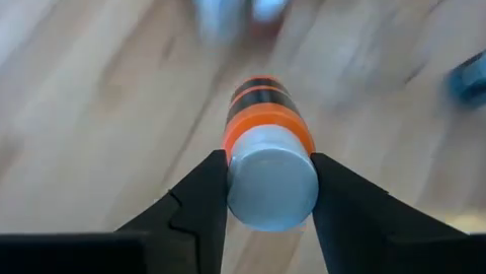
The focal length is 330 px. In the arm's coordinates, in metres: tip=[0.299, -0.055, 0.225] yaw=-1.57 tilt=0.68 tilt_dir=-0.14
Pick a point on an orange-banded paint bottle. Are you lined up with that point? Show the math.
Orange-banded paint bottle: pixel (267, 136)
Going straight down, the gripper lands at: (268, 165)
Error right in the image ≈ -0.002 m
Error up in the image ≈ 0.007 m
Image right, in the arm's axes = (cos(yaw), sin(yaw)) = (cos(-1.57), sin(-1.57)) = (0.001, -1.000)
Image up, in the arm's axes = (-sin(yaw), cos(yaw)) = (1.000, 0.001)
Move = error right × image right + error up × image up = -0.002 × (0.001, -1.000) + 0.007 × (1.000, 0.001) = (0.007, 0.002) m
New position = tip + move = (0.299, -0.055) + (0.007, 0.002) = (0.306, -0.053) m
Distance to move = √(0.007² + 0.002²) = 0.007 m
Lined up (within 0.02 m)? 0.007 < 0.02, so yes
